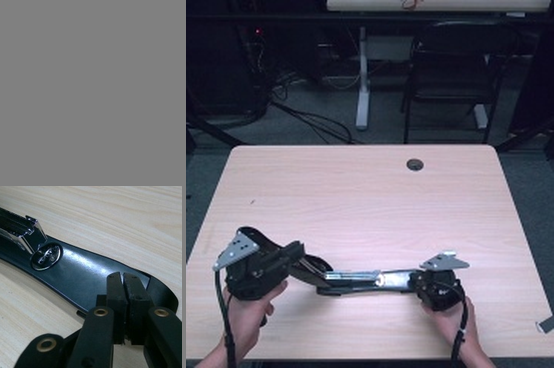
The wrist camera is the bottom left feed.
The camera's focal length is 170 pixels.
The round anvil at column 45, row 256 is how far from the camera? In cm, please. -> approximately 13.2 cm
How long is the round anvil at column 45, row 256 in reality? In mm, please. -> approximately 27 mm
